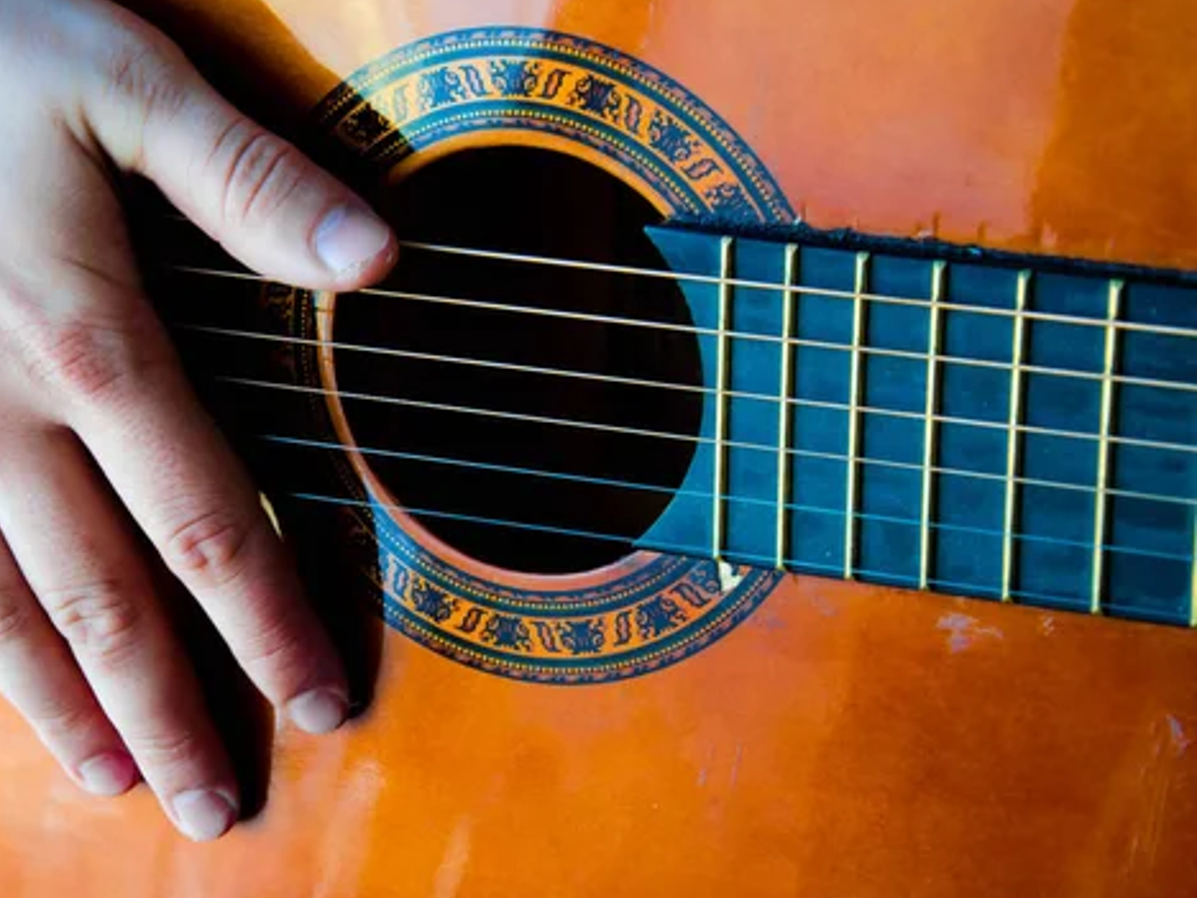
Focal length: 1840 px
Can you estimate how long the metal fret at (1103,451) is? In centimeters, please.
I'd put the metal fret at (1103,451) at 5.6 centimeters.
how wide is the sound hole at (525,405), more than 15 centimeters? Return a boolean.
false
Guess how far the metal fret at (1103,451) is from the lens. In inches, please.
I'd estimate 12.3 inches.
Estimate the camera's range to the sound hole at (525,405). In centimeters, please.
About 43.2 centimeters.
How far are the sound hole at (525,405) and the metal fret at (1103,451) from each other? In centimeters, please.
roughly 15.2 centimeters
